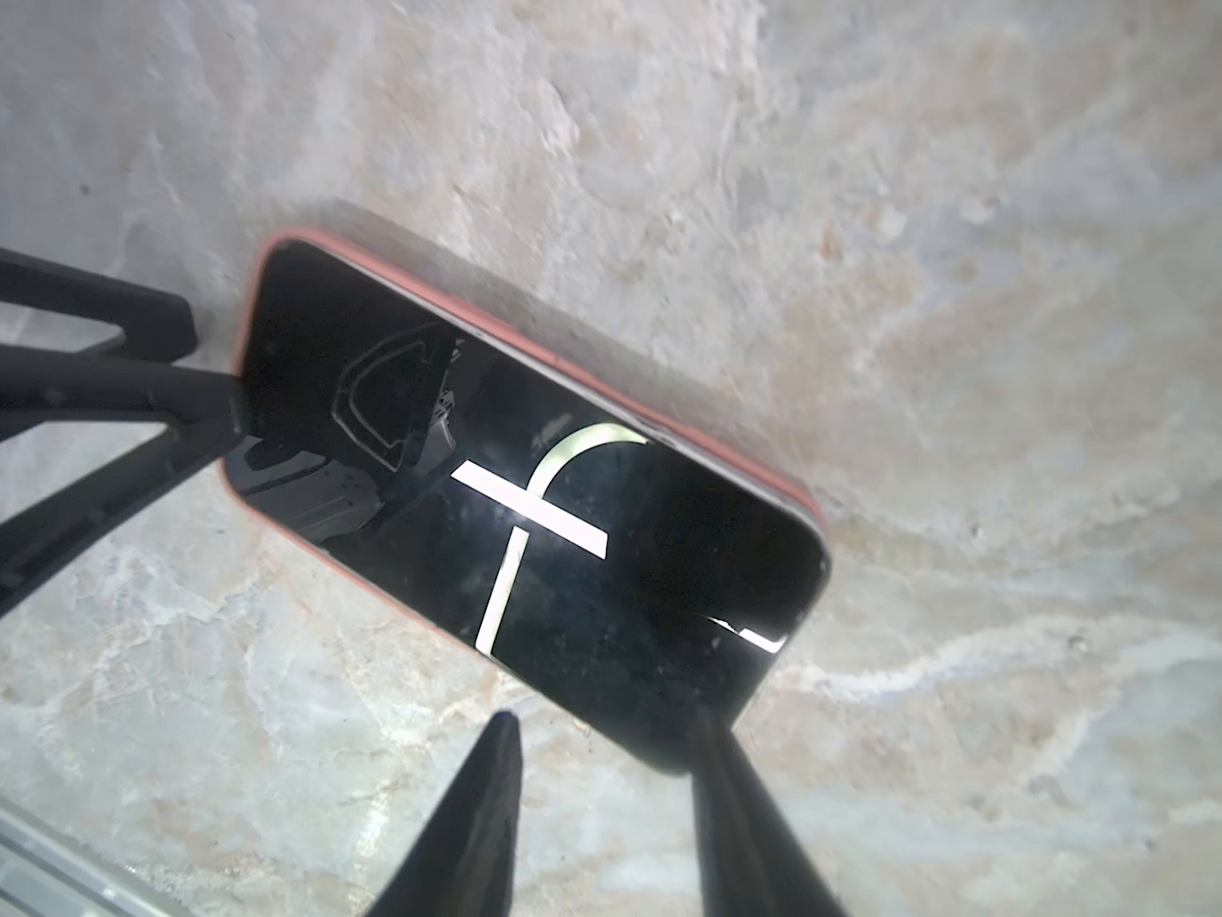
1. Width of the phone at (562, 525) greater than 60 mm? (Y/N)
Y.
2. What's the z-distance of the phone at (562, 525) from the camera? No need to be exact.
5 in.
